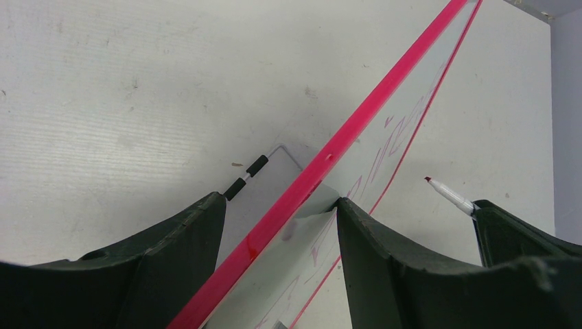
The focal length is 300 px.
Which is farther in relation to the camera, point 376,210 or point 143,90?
point 376,210

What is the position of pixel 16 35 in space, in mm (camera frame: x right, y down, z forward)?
(-227, -111, 245)

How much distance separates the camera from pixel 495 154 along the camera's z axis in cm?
54.5

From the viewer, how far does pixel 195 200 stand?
30.3cm

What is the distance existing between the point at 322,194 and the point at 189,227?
0.051 meters

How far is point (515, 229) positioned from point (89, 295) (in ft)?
0.836

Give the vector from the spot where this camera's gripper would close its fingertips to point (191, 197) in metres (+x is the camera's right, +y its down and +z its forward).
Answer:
(-0.095, 0.012, 0.152)

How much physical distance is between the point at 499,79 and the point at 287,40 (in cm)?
45.4

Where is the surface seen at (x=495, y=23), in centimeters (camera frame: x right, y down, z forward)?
(39.9, -28.0, 56.6)

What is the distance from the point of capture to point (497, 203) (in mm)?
542

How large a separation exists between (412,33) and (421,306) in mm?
497

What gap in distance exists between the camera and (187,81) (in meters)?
0.305

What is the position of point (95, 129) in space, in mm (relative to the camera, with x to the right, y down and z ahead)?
(-176, -35, 267)

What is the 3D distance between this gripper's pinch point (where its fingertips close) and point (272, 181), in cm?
19.2

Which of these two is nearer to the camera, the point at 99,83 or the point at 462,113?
the point at 99,83

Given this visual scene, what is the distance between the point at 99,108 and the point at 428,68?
0.272 m

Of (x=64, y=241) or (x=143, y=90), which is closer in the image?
(x=64, y=241)

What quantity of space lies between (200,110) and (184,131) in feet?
0.092

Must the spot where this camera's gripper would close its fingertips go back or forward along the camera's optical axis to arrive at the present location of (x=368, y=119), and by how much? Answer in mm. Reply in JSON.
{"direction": "back", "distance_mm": 43}

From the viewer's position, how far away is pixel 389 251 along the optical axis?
7.8 cm

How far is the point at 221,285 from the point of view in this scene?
3.21 inches

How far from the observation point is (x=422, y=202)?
1.486ft

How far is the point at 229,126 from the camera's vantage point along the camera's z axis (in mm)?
322

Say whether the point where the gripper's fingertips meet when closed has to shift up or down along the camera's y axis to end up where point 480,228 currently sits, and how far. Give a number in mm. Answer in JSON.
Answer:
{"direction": "down", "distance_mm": 29}

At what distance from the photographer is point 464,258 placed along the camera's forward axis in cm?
49.5

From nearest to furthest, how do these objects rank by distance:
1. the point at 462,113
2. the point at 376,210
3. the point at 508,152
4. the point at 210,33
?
the point at 210,33 < the point at 376,210 < the point at 462,113 < the point at 508,152

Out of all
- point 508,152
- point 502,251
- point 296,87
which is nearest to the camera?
point 502,251
